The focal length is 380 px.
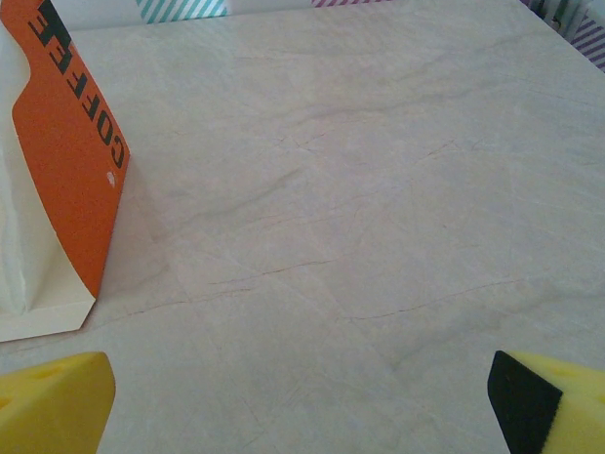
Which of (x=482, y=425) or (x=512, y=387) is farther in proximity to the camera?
(x=482, y=425)

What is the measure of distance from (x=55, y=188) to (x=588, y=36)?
0.48 metres

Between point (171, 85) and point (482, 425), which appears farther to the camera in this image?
point (171, 85)

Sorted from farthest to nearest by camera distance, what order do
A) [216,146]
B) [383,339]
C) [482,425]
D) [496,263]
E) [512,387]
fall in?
[216,146], [496,263], [383,339], [482,425], [512,387]

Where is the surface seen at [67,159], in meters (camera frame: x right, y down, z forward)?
(-0.109, -0.031, 0.175)

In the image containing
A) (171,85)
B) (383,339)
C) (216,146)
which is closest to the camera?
(383,339)

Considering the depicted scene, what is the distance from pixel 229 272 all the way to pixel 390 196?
0.330 feet

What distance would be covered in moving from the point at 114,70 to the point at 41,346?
251mm

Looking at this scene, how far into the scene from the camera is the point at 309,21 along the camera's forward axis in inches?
14.71

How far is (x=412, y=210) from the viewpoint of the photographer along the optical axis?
215 mm

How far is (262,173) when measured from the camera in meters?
0.24

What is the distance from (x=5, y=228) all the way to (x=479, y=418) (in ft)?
0.66

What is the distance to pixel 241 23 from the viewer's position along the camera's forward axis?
37.7 centimetres

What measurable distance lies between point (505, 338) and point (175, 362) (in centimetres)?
14.3

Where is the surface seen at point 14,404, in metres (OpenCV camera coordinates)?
(-0.050, 0.031, 0.065)

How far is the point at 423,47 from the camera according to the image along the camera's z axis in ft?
1.09

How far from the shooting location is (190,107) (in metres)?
0.29

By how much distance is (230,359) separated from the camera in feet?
0.54

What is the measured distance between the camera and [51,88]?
0.17 m

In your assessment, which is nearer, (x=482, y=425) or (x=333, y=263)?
(x=482, y=425)

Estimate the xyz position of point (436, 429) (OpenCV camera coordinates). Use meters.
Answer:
(0.051, 0.076, 0.145)

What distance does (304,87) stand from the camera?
0.30 meters

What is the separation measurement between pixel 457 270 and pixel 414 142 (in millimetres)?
100
